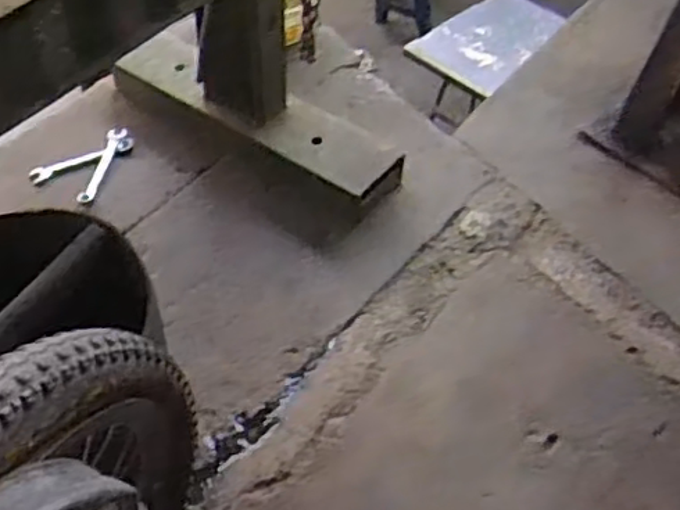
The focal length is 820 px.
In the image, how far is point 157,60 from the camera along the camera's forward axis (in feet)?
4.72

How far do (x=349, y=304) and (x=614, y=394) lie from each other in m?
0.37

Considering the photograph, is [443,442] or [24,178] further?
[24,178]

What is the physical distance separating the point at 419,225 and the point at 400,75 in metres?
1.63

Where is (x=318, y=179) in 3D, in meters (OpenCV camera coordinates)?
(-0.035, -0.121, 1.315)

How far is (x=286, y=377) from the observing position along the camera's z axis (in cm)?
112.3

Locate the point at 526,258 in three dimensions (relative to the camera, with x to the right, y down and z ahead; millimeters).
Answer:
(276, 4, 1270)

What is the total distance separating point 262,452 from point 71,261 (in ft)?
1.18

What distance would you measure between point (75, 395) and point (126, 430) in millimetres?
129

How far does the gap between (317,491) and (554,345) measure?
15.75 inches

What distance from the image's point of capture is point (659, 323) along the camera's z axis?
117.7cm

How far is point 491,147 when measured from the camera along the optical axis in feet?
4.57

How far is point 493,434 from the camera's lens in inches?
42.98

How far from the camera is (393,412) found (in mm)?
1092

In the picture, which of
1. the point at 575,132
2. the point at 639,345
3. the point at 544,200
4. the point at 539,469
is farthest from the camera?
the point at 575,132

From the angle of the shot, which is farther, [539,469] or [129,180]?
[129,180]

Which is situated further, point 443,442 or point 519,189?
point 519,189

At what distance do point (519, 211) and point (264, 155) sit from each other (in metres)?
0.42

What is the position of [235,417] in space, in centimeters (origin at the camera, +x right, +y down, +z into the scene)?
(-13.7, 21.2, 107.5)

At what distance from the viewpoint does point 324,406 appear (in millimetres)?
1087

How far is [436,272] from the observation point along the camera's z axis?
4.119 feet

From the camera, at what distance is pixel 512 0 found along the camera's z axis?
2.22 m

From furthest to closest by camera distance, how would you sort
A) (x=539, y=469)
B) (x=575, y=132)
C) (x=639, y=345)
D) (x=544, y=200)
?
1. (x=575, y=132)
2. (x=544, y=200)
3. (x=639, y=345)
4. (x=539, y=469)
